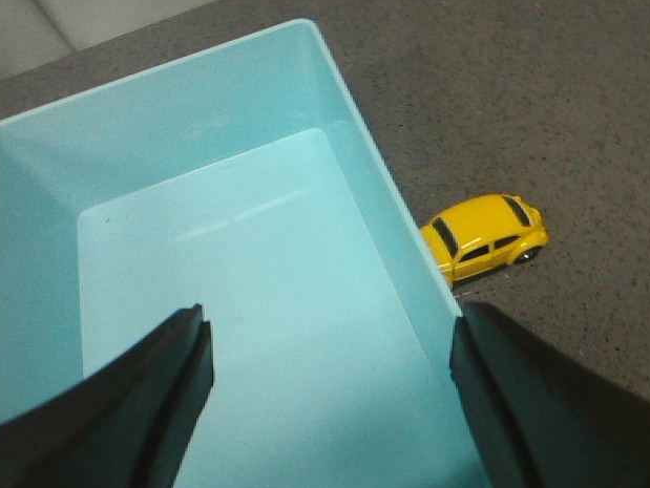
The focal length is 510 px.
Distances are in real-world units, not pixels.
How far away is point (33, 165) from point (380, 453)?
301 millimetres

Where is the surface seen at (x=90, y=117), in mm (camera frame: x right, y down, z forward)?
(-163, -89, 359)

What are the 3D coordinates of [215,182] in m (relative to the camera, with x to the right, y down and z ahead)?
(-0.089, -0.051, 0.419)

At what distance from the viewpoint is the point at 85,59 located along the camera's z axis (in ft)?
1.746

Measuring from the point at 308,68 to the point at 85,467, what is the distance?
1.141ft

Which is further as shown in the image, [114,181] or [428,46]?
[428,46]

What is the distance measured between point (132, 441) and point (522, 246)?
11.49 inches

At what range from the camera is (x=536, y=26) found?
1.493 ft

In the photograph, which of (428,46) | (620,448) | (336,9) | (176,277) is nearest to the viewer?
(620,448)

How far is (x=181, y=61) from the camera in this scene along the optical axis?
347 millimetres

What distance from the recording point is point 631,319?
315mm

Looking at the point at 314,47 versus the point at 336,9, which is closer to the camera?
the point at 314,47

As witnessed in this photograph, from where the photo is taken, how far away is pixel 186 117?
15.09 inches

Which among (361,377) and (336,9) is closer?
(361,377)

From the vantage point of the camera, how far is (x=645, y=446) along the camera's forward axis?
0.063m

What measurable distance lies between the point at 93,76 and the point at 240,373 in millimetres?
357

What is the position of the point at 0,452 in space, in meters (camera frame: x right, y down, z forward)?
(-0.040, 0.025, 0.065)

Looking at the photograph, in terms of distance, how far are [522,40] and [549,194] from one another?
16.7 centimetres

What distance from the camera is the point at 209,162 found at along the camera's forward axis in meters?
0.426

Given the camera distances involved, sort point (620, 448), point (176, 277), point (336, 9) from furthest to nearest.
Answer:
1. point (336, 9)
2. point (176, 277)
3. point (620, 448)

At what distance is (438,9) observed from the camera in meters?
0.488

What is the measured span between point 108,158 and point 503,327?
0.365 meters

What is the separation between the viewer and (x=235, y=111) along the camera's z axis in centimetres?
39.3
